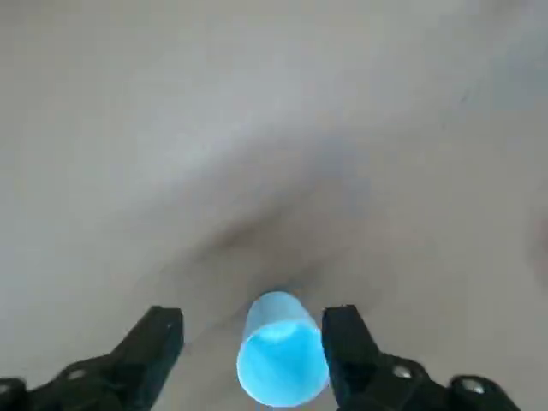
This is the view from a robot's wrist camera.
Q1. In the actual world, the point at x=418, y=62 is how far from the point at x=44, y=53, in cm?
A1. 34.5 cm

Q2. Report the depth value at the point at x=274, y=86. I need it in cm.
A2. 31.3 cm

Q3. How far from the point at x=274, y=86 is the point at x=199, y=67, in cm?
A3. 7.1 cm

Q4. I need to know: is the point at x=292, y=328 over 20 cm from the camera?
A4. yes

